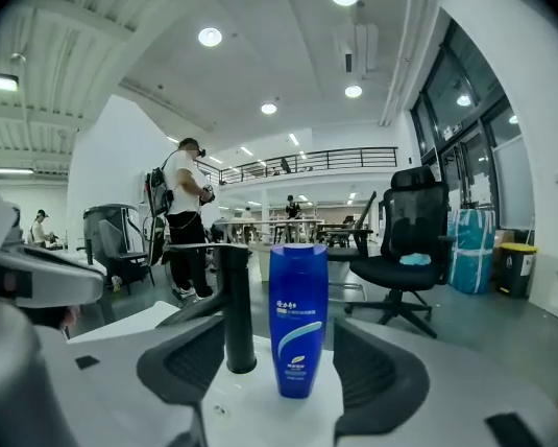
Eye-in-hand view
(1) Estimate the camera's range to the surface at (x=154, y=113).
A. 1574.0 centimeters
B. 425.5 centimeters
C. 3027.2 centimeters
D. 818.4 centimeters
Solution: B. 425.5 centimeters
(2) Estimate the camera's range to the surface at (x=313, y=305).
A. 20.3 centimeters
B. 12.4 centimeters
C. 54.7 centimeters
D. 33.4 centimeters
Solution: B. 12.4 centimeters
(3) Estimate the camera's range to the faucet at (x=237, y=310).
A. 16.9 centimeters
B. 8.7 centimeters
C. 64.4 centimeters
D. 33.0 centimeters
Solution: A. 16.9 centimeters
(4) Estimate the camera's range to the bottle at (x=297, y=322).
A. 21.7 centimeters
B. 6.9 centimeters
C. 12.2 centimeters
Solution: C. 12.2 centimeters
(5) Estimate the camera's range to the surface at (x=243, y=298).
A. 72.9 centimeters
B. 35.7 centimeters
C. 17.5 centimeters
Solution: C. 17.5 centimeters
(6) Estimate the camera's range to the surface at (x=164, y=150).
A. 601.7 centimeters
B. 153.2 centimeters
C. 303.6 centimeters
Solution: C. 303.6 centimeters
